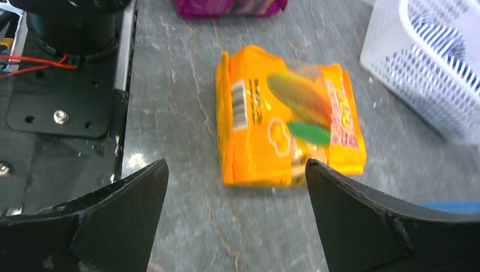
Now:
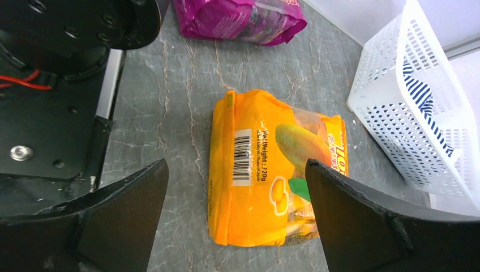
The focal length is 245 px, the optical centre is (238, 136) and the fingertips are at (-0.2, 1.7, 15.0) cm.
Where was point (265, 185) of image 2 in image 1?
[262, 126]
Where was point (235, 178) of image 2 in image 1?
[235, 125]
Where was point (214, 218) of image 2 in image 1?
[223, 164]
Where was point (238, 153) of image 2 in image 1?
[235, 102]
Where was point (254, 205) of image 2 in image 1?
[253, 145]
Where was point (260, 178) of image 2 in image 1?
[257, 121]
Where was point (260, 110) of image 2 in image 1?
[250, 62]
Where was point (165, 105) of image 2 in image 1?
[172, 77]
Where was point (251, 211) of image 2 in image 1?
[251, 150]
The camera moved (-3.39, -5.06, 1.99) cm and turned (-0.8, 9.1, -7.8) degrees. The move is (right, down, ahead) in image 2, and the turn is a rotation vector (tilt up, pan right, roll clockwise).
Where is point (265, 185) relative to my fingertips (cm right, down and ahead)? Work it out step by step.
In image 1: (262, 126)
Lens distortion: small
Without the rotation = (262, 126) rotated by (0.8, -9.1, 7.8) degrees = (224, 123)
Parallax in y = 123 - 185 = -62 px
Pixels from centre = 123 - 136 = -13 px
Depth = (focal length × move down - pixels from centre × move ahead) / parallax = (245 × (-5.06) - (-13) × 1.99) / (-62) = (-1239.7 - (-25.87)) / (-62) = -1213.83 / (-62) = 19.6 cm
Right of the camera = (x - centre x) × depth / focal length = (265 - 238) × 19.6 / 245 = 2.2 cm
Down from the camera = (y - centre y) × depth / focal length = (185 - 136) × 19.6 / 245 = 3.9 cm
From the fingertips = (right, down, depth) - fingertips = (2.2, 3.9, 19.6) - (-0.2, 1.7, 15.0) = (2.4, 2.2, 4.6) cm
Between the fingers? no
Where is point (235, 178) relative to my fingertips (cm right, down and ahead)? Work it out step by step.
In image 1: (235, 125)
Lens distortion: small
Without the rotation = (235, 125) rotated by (0.8, -9.1, 7.8) degrees = (198, 118)
Parallax in y = 118 - 178 = -60 px
Pixels from centre = 118 - 136 = -18 px
Depth = (focal length × move down - pixels from centre × move ahead) / parallax = (245 × (-5.06) - (-18) × 1.99) / (-60) = (-1239.7 - (-35.82)) / (-60) = -1203.88 / (-60) = 20.1 cm
Right of the camera = (x - centre x) × depth / focal length = (235 - 238) × 20.1 / 245 = -0.2 cm
Down from the camera = (y - centre y) × depth / focal length = (178 - 136) × 20.1 / 245 = 3.4 cm
From the fingertips = (right, down, depth) - fingertips = (-0.2, 3.4, 20.1) - (-0.2, 1.7, 15.0) = (0.0, 1.7, 5.1) cm
Between the fingers? no
